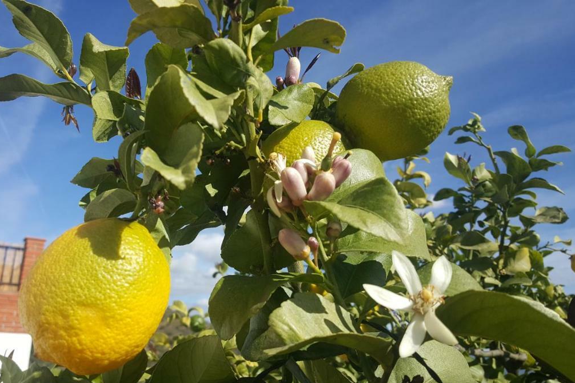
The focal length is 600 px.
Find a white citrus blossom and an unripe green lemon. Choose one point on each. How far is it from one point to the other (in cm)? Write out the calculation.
White citrus blossom: at (417, 302), depth ≈ 31.3 cm
Unripe green lemon: at (394, 108), depth ≈ 39.5 cm
Offset in the image plane ≈ 11.5 cm
Depth offset = 39.5 − 31.3 = 8.2 cm
Distance = √(offset in the image plane² + depth offset²) = √(11.5² + 8.2²) = 14.1 cm
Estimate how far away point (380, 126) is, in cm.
40.1
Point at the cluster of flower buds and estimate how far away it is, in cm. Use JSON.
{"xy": [306, 178], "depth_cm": 33.3}
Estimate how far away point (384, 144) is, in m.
0.409
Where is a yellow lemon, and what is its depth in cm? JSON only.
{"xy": [95, 296], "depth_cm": 31.4}
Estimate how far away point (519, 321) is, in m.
0.279
